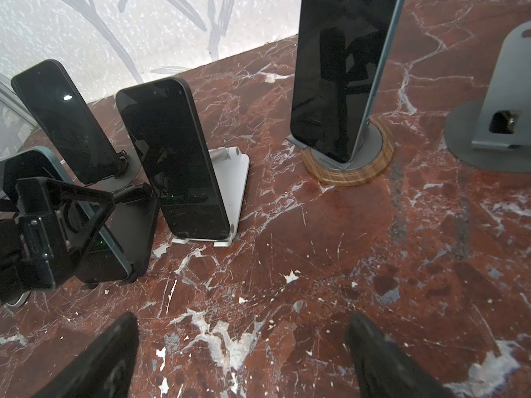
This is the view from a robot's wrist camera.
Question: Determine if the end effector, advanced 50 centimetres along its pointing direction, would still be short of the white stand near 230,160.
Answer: no

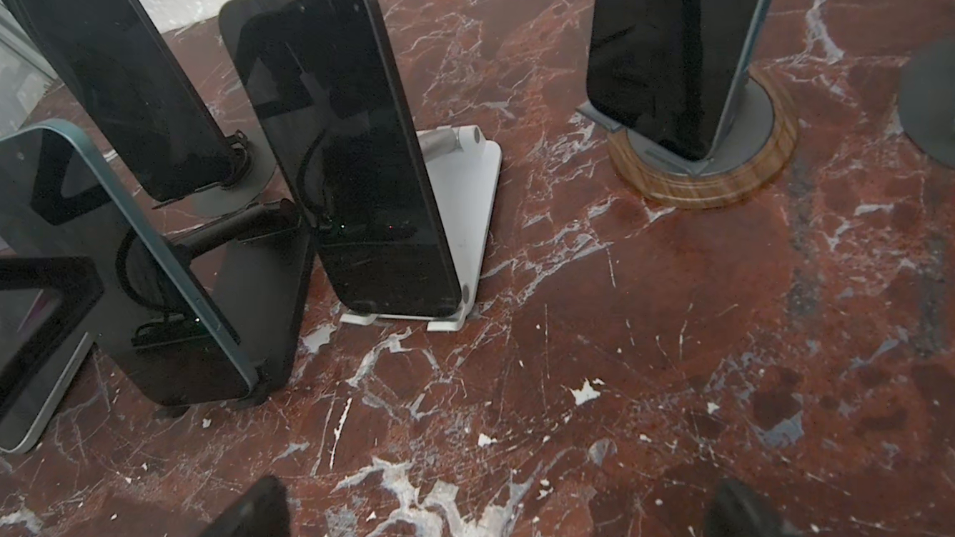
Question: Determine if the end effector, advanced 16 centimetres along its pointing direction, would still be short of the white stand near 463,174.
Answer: yes

